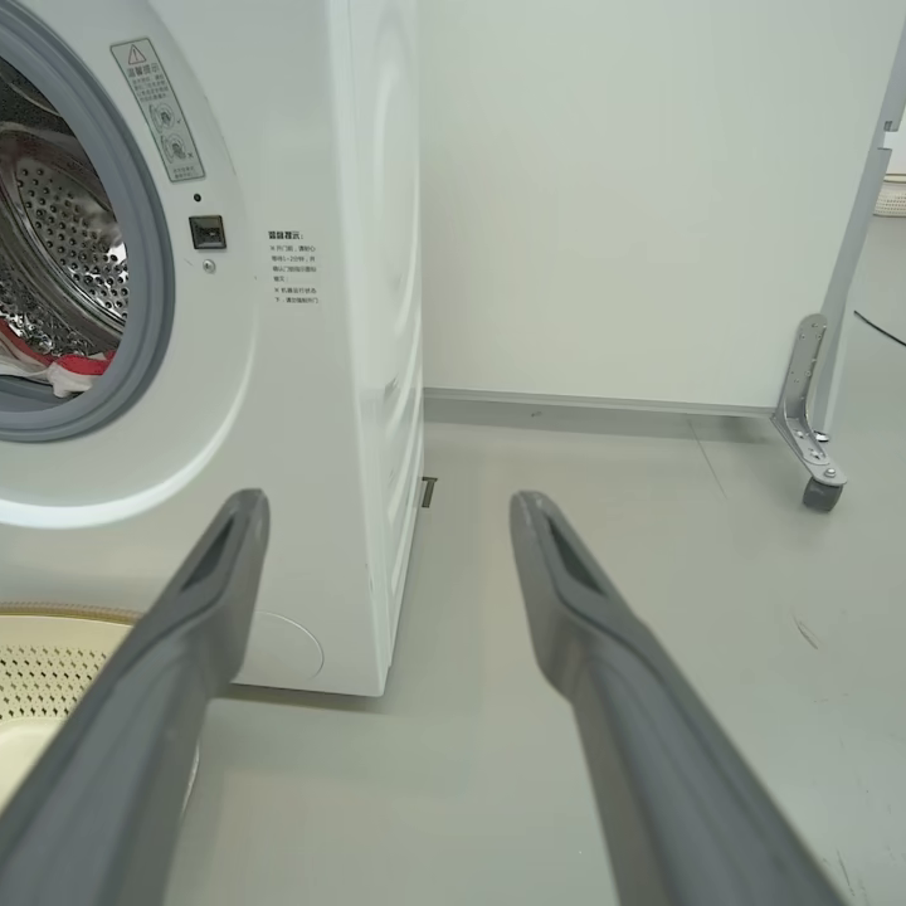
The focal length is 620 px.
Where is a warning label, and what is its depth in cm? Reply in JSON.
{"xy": [132, 54], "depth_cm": 34.8}
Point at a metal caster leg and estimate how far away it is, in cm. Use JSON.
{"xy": [803, 438], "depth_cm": 92.3}
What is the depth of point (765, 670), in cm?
64.7
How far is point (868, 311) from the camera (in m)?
1.517
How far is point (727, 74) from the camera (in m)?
0.735
